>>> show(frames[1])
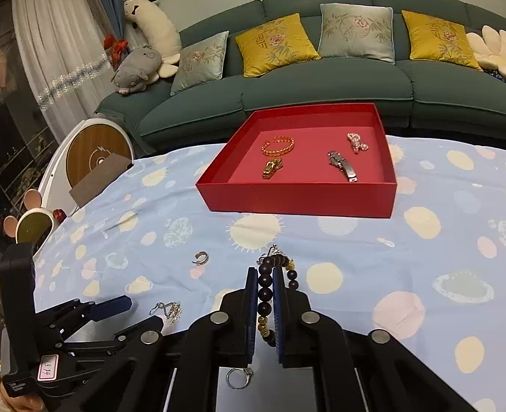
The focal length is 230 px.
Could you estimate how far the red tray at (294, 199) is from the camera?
0.248m
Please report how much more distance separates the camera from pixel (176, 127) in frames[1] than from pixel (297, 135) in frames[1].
0.657m
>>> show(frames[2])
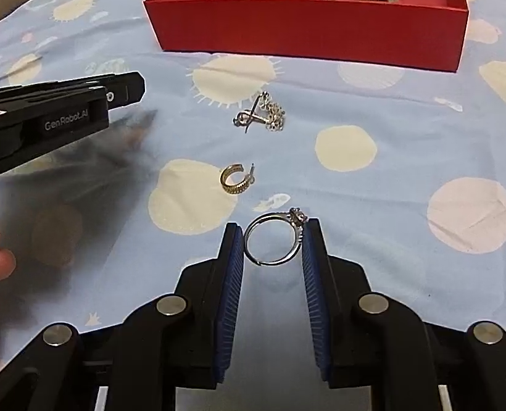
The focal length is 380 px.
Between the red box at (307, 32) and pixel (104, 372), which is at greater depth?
the red box at (307, 32)
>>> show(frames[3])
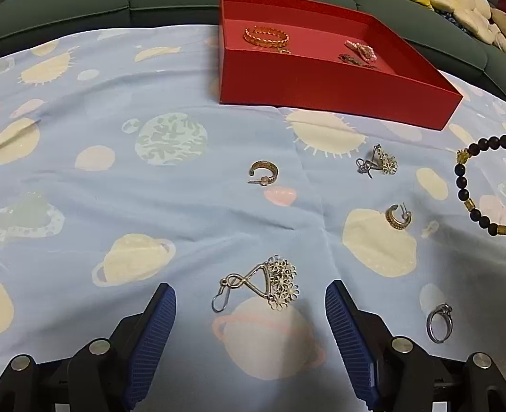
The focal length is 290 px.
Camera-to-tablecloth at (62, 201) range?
0.151m
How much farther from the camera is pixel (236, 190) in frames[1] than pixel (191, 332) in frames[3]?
0.147m
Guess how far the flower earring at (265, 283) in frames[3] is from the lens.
0.140m
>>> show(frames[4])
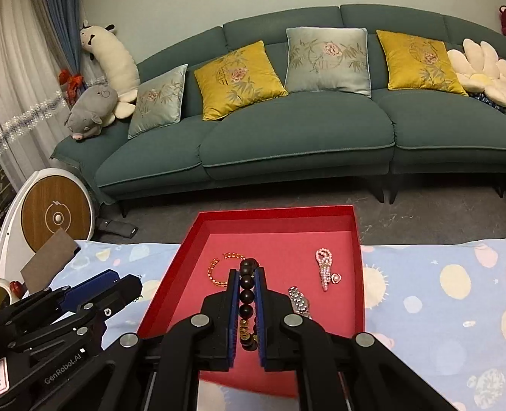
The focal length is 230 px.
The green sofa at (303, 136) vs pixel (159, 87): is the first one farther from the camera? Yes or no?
no
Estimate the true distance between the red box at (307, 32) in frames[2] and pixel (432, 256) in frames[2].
0.165m
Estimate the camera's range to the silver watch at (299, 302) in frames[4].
0.247m
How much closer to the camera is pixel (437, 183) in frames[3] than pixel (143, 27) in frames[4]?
0.985m
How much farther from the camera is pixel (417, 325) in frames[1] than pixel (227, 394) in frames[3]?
0.024m
